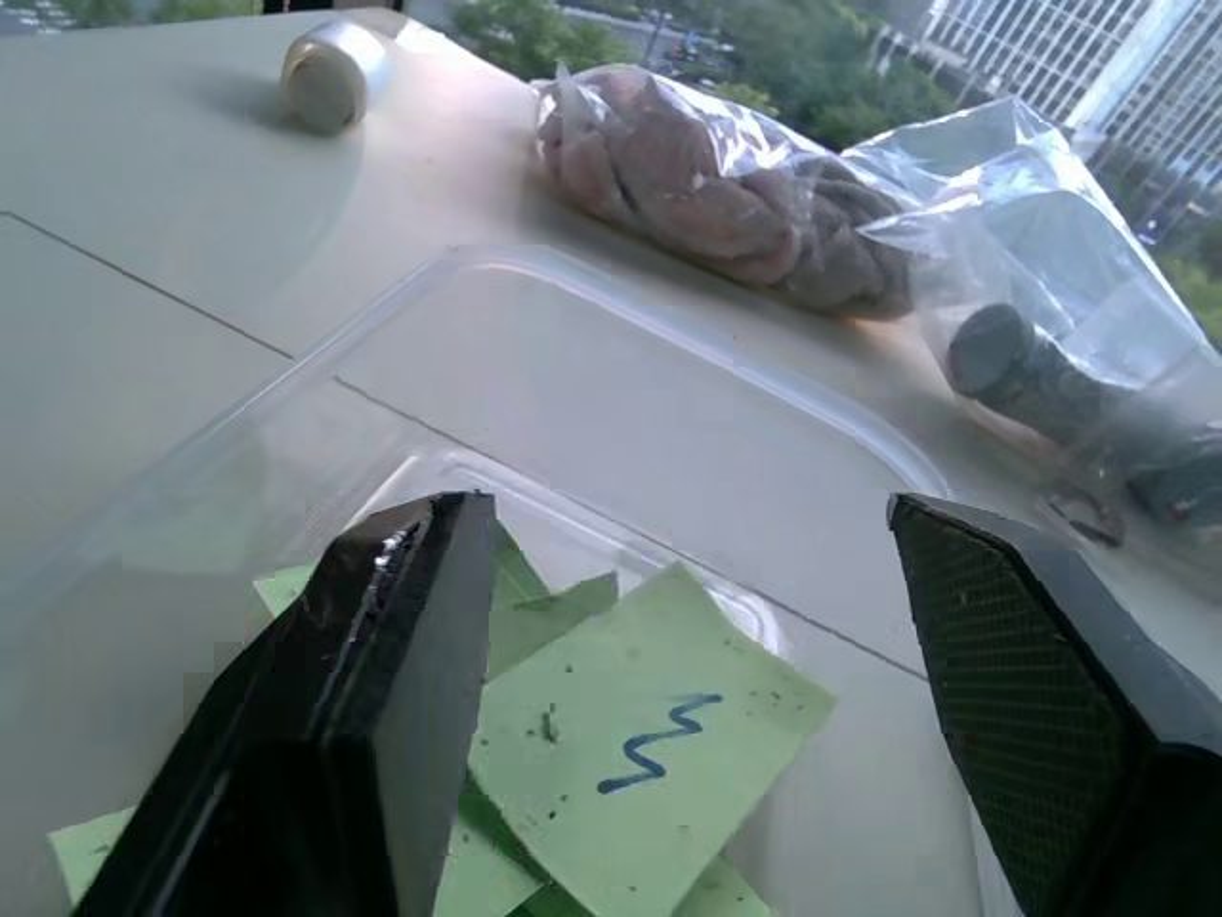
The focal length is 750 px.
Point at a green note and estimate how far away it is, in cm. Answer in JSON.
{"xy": [655, 682], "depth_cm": 18.7}
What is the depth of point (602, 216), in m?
0.428
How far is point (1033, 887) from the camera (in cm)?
6.8
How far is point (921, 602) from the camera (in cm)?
9.5
